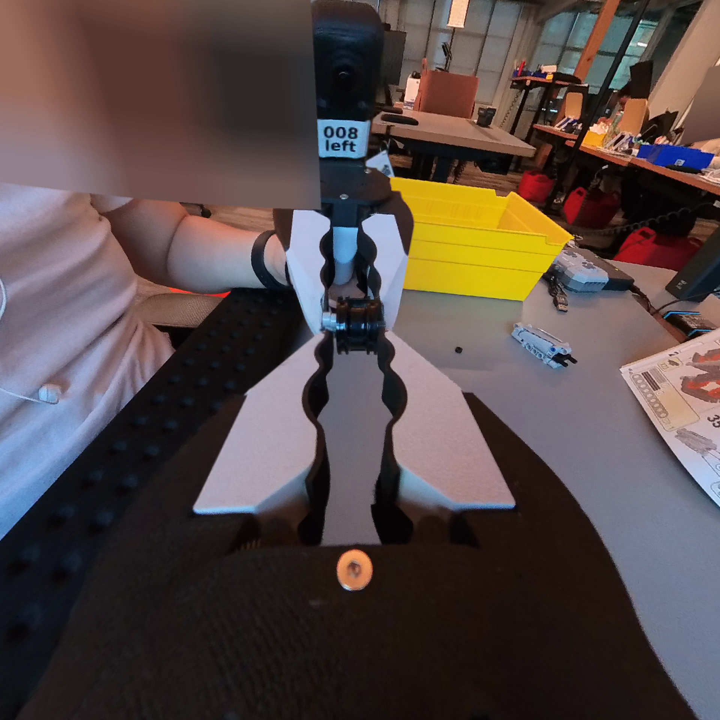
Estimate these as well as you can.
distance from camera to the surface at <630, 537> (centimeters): 22
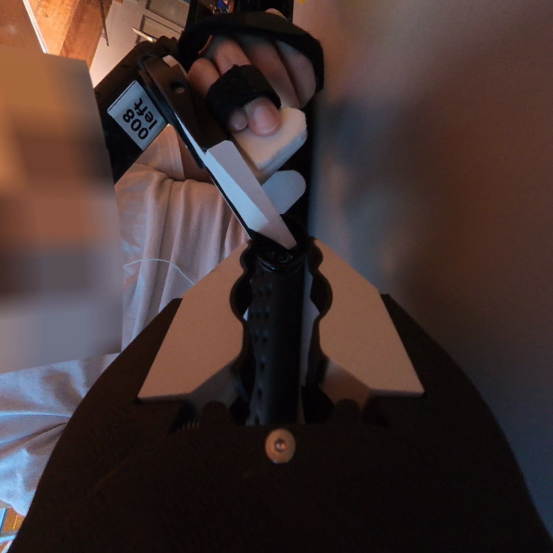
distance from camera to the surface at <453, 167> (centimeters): 11
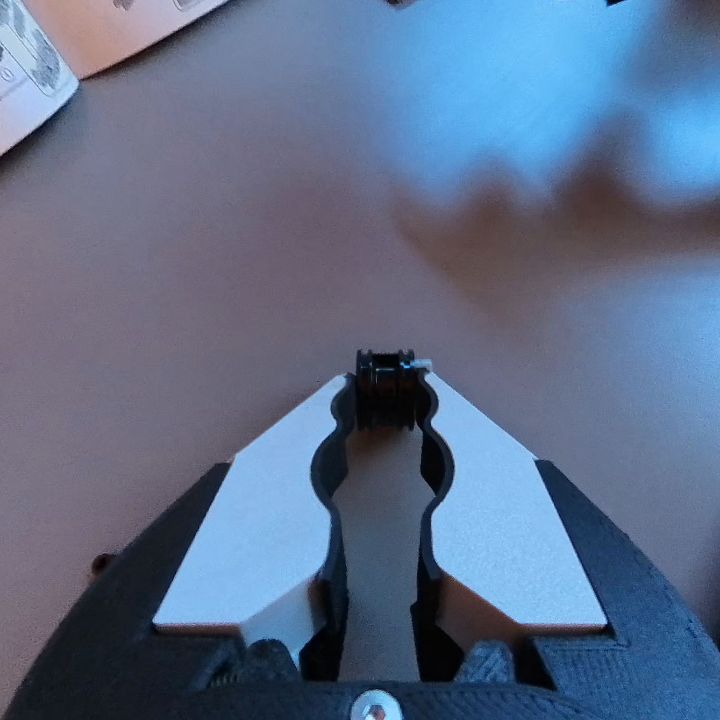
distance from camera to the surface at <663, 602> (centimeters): 6
